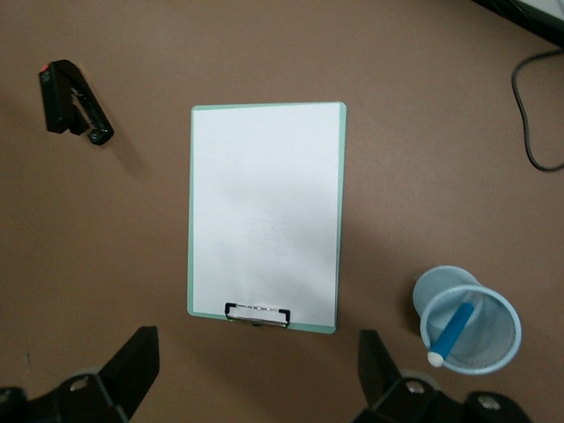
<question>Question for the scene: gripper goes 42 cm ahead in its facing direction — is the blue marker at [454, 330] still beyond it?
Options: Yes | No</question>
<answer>No</answer>
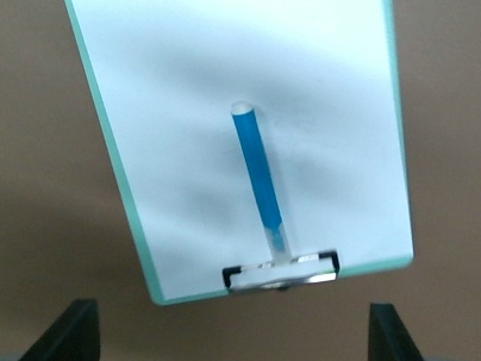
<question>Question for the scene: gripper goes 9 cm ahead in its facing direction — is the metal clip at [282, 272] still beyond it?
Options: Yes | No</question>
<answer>Yes</answer>
